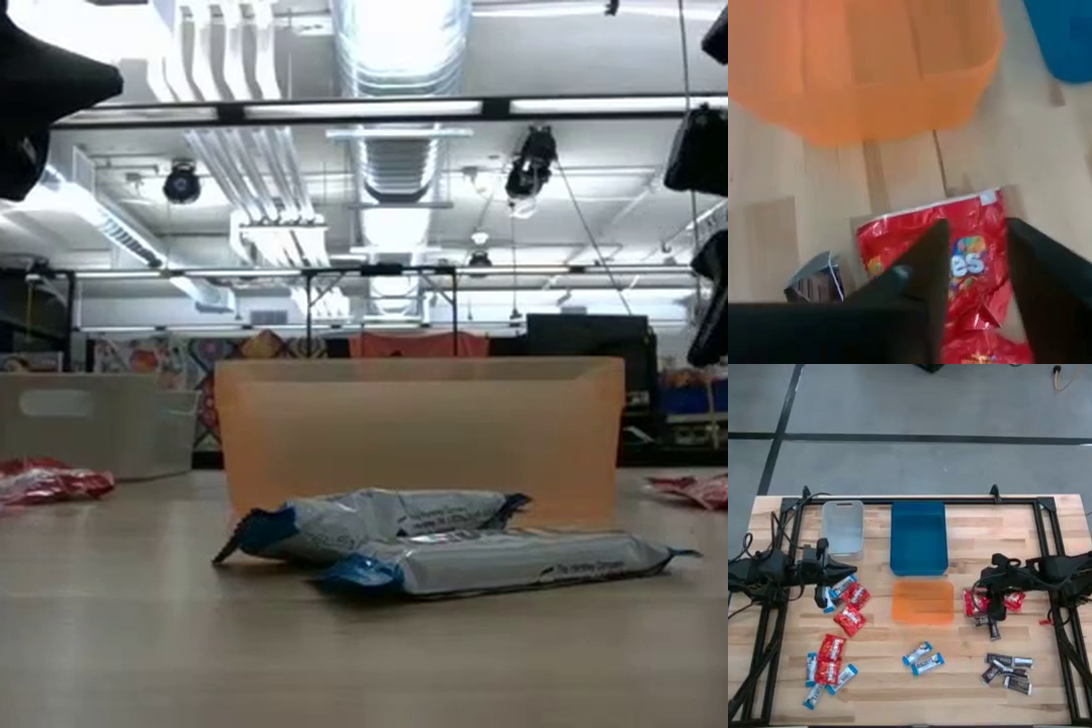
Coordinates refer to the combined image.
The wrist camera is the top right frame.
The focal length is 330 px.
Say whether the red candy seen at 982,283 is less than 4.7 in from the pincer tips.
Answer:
Yes
